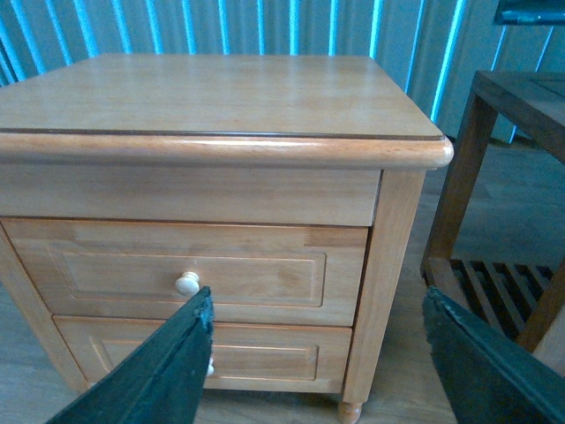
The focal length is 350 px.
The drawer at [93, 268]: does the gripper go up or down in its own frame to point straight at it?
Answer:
Down
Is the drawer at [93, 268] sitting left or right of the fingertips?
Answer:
Left
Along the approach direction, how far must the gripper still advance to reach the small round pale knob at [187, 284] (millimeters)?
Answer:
Approximately 208 mm
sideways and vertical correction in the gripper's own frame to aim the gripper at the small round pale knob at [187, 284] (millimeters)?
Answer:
110 mm left; 179 mm down
